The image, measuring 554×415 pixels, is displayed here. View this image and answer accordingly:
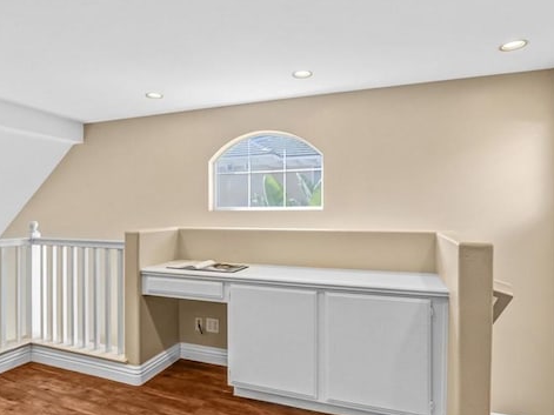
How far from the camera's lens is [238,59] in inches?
93.6

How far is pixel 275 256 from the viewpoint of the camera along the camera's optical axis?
9.94 feet

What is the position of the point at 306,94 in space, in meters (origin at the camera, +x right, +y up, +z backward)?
(0.24, 0.95, -3.15)

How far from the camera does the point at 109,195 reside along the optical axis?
154 inches

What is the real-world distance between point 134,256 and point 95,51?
1.43m

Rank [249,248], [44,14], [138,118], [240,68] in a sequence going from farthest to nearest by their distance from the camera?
[138,118] → [249,248] → [240,68] → [44,14]

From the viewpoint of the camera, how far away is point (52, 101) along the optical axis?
3.18 meters

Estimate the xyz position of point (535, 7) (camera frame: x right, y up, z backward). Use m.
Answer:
(1.22, 0.94, -1.83)

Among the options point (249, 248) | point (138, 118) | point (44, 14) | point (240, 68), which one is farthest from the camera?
point (138, 118)

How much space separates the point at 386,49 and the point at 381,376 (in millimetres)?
1960

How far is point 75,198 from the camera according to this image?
4.06m

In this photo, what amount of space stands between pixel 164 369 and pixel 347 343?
65.4 inches

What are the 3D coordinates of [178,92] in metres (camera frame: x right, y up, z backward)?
(-0.81, 0.94, -3.00)

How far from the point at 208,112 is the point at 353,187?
1.55 meters

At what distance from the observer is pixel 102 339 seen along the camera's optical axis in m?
3.78

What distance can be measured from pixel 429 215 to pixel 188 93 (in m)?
2.16

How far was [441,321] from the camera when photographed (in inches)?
83.2

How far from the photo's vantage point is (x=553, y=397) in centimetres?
257

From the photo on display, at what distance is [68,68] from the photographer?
2469mm

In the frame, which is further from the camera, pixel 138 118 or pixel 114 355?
pixel 138 118

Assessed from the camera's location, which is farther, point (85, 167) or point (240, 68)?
point (85, 167)

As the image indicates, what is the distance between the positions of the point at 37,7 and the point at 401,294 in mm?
2416

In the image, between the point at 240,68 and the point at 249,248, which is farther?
the point at 249,248
